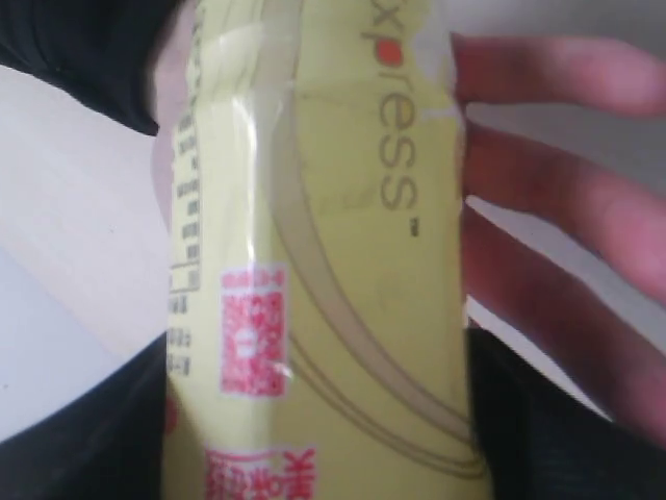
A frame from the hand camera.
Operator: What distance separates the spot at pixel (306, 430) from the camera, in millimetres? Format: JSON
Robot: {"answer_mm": 74}
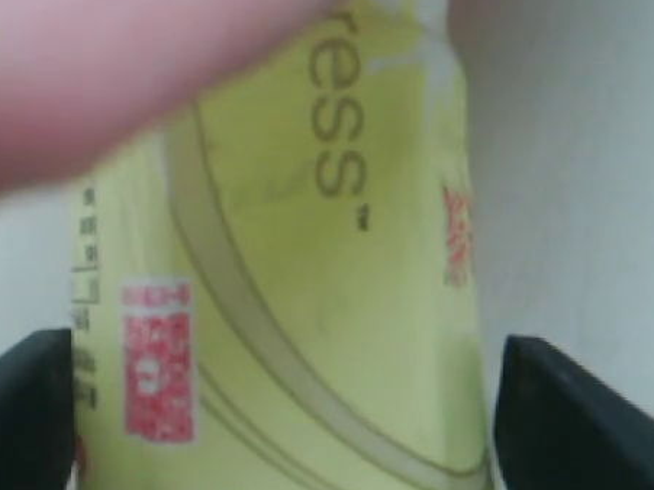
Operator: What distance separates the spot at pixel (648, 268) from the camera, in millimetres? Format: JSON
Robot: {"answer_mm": 132}
